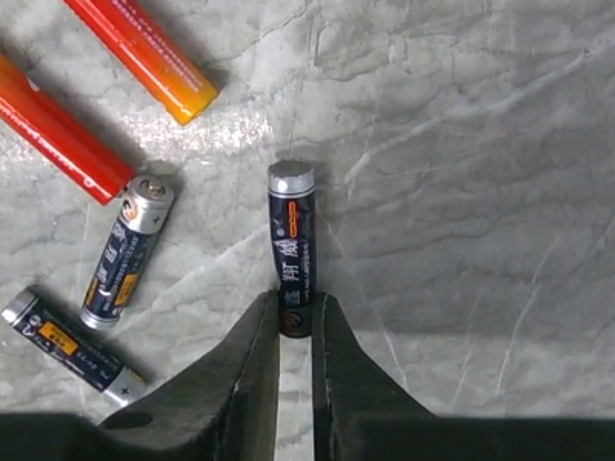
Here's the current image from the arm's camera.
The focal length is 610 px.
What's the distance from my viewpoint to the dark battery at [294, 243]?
approx. 13.5 cm
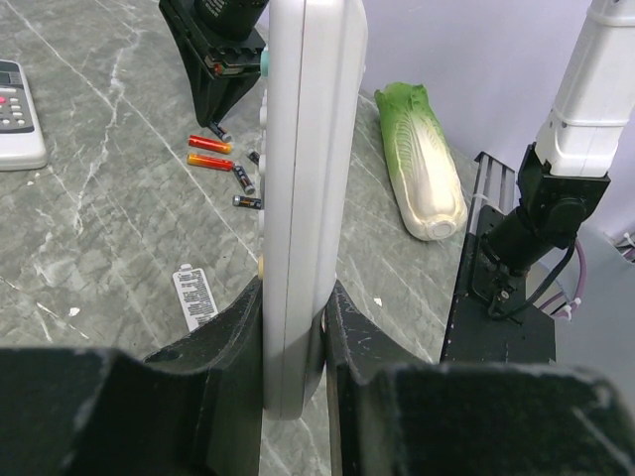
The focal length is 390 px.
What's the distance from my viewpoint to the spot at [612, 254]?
approx. 65.0 cm
